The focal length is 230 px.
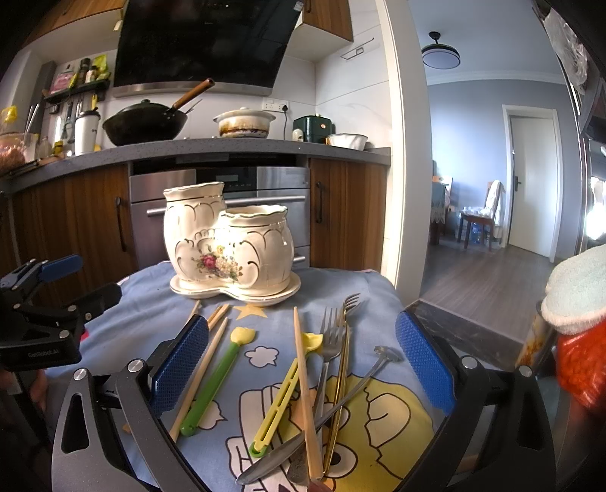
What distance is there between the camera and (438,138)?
2869 millimetres

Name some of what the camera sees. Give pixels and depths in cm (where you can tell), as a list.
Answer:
- spoon (360, 386): 15.5 cm
- pot (244, 123): 81.2 cm
- oven (230, 201)
- gold fork (343, 363): 17.9 cm
- silver fork (328, 348): 20.3 cm
- wok (146, 123): 57.6 cm

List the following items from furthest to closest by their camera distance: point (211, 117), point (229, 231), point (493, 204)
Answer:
point (493, 204) → point (211, 117) → point (229, 231)

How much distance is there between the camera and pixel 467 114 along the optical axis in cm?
235.6

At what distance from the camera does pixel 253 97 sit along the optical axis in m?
1.115

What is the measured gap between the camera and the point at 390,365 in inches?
6.91

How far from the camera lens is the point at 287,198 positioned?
2.383 feet

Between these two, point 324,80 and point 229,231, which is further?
point 324,80

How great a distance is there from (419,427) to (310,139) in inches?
49.89

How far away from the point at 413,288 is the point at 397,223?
0.434m

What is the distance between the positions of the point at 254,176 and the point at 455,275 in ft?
5.536

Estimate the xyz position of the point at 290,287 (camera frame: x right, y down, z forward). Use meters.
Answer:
(-0.016, 0.045, 0.287)

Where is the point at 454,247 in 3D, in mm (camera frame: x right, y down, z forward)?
(1792, -31, 2354)

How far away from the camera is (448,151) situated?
2.798m

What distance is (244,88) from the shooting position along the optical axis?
40.11 inches

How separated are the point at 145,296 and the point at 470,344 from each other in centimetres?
119.5

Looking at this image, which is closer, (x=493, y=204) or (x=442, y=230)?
(x=493, y=204)

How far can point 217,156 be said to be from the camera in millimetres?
684
